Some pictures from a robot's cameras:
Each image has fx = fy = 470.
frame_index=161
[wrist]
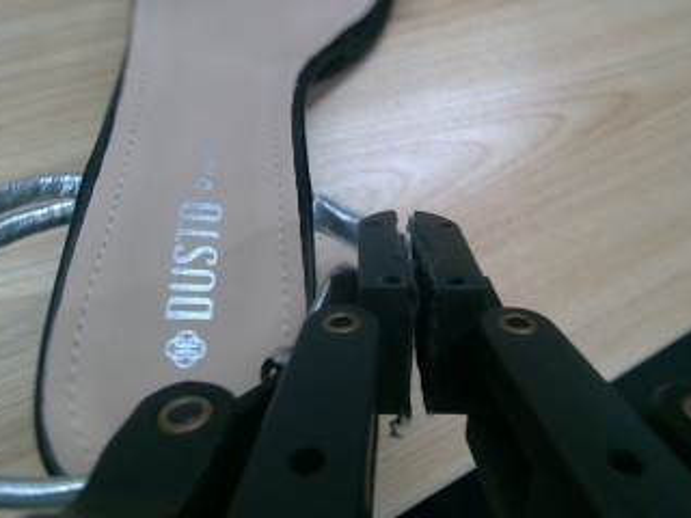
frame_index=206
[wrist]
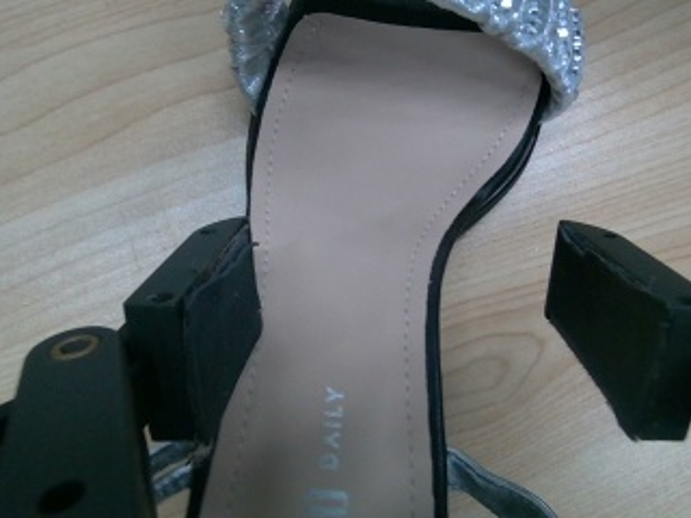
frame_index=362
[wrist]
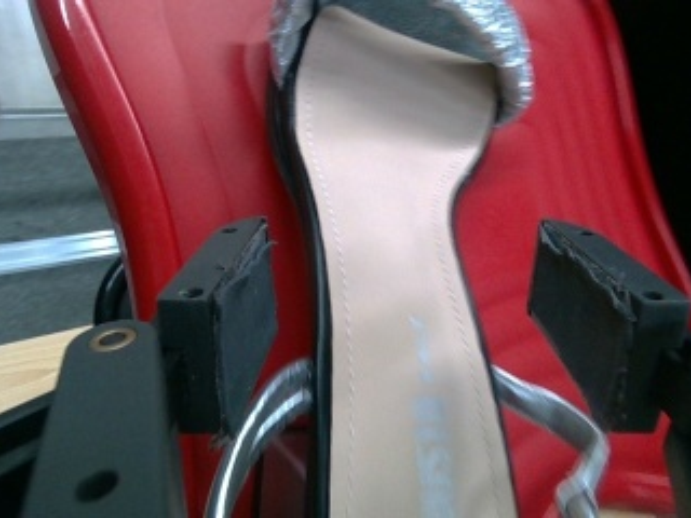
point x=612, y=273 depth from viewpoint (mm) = 77
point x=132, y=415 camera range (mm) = 61
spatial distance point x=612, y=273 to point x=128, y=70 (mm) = 141
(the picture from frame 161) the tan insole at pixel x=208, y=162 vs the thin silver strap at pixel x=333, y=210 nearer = tan insole
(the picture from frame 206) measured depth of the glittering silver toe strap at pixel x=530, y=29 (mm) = 123
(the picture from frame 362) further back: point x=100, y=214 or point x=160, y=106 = point x=100, y=214
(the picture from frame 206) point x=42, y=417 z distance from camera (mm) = 58
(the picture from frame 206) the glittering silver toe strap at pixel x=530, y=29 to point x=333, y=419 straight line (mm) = 113
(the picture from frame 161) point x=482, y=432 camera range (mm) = 77
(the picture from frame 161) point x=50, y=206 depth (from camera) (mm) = 144
